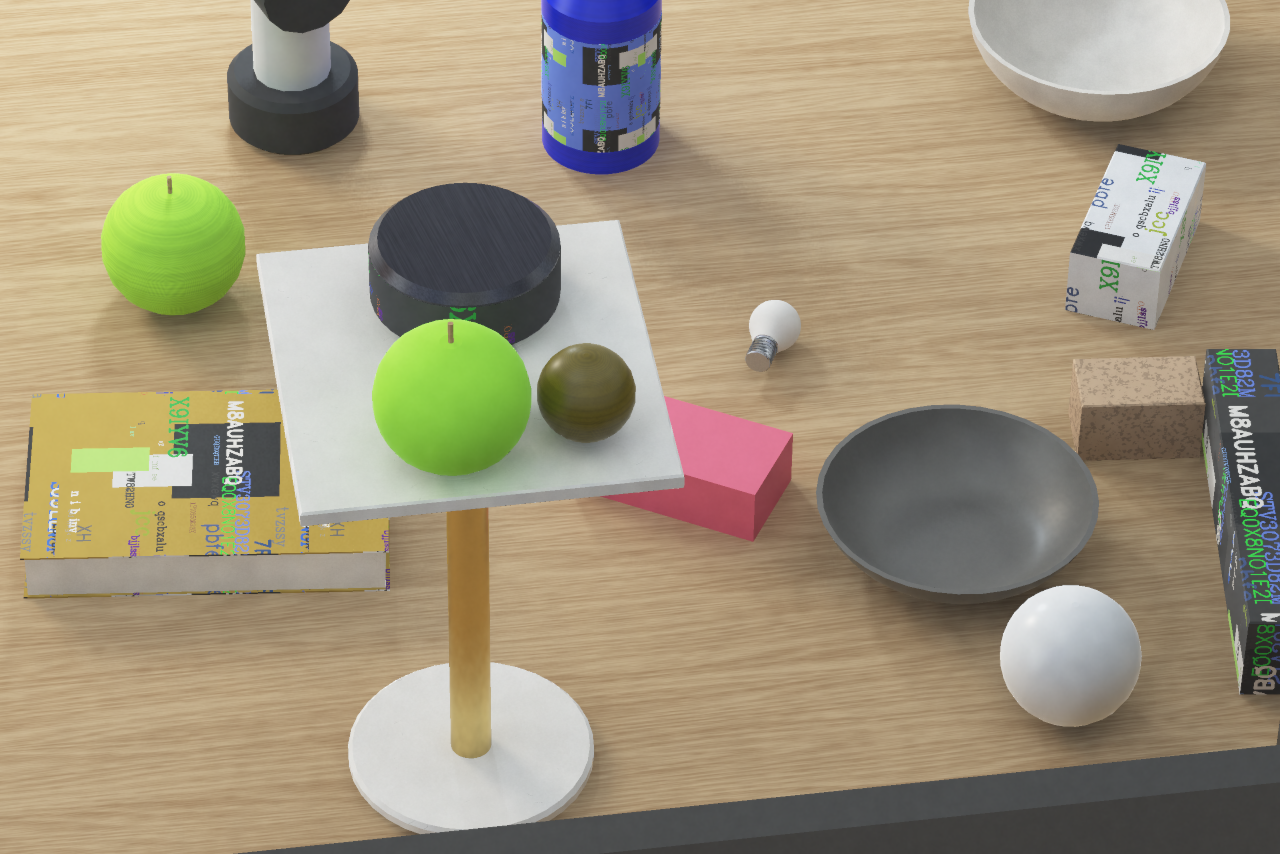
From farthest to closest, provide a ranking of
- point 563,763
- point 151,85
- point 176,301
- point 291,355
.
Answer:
point 151,85 → point 176,301 → point 563,763 → point 291,355

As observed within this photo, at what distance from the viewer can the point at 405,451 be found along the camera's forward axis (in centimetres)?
213.5

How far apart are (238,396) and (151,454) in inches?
2.36

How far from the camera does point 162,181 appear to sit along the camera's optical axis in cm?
259.3

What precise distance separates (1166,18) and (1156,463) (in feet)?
1.157

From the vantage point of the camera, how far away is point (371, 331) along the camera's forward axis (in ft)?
7.319

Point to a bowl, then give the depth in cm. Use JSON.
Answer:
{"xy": [957, 502], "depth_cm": 251.0}

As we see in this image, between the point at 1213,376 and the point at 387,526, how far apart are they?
42.0 centimetres

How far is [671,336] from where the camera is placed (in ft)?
8.560

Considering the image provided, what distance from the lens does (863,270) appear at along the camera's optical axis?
2.651 m

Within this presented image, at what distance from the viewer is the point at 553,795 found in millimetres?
2348

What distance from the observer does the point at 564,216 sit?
2.682m

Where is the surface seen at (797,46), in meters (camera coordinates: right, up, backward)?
(0.087, 0.211, -2.797)

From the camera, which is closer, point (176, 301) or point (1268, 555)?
point (1268, 555)

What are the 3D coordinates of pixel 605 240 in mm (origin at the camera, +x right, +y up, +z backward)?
(-16, 84, -2280)

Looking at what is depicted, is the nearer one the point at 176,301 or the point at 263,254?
the point at 263,254

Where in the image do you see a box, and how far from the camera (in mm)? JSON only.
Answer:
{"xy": [1135, 236], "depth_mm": 2611}

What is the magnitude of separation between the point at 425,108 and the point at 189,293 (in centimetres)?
22.9

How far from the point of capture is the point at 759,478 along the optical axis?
248.1 cm
